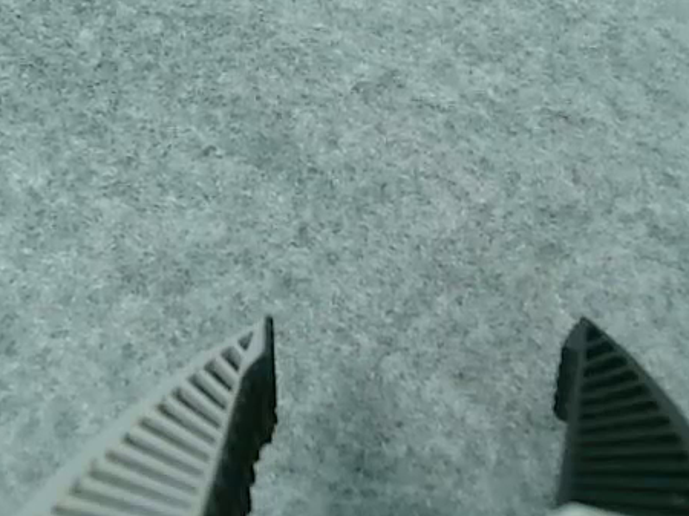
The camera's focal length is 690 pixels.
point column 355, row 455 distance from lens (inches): 6.9
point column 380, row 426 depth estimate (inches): 7.1
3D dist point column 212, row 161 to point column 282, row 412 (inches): 3.1
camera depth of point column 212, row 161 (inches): 8.2
